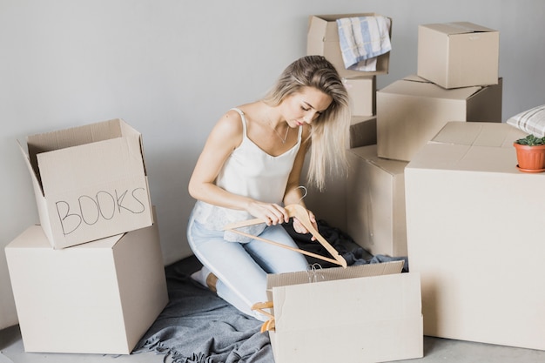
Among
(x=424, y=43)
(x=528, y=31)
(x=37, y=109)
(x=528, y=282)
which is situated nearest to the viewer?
(x=528, y=282)

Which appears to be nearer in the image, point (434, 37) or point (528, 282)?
point (528, 282)

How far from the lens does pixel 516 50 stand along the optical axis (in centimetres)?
360

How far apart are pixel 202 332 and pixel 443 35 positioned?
1313mm

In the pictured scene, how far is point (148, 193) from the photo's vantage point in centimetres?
196

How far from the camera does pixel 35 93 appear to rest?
6.89ft

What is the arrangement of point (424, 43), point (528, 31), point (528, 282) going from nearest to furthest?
1. point (528, 282)
2. point (424, 43)
3. point (528, 31)

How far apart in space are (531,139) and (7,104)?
1533 millimetres

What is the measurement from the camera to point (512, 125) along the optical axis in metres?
2.06

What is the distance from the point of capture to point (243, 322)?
2127 millimetres

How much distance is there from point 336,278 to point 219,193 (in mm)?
439

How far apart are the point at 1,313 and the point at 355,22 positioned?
1.68m

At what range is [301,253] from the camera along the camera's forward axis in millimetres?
2316

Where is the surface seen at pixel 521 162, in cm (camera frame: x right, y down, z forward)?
(64, -5, 170)

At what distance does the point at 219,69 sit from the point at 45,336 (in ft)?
3.87

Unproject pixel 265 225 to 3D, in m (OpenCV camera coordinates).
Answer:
(-0.02, 0.15, 2.23)

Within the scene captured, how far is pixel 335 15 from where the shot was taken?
2.78 meters

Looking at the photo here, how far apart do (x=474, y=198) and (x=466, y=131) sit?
390mm

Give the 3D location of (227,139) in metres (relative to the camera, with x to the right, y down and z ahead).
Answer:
(-0.14, -0.13, 2.01)

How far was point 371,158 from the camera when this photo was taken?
2.49 m

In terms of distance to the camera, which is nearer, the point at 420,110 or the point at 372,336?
the point at 372,336

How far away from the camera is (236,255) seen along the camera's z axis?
2.11 meters

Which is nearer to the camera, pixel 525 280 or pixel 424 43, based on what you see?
pixel 525 280
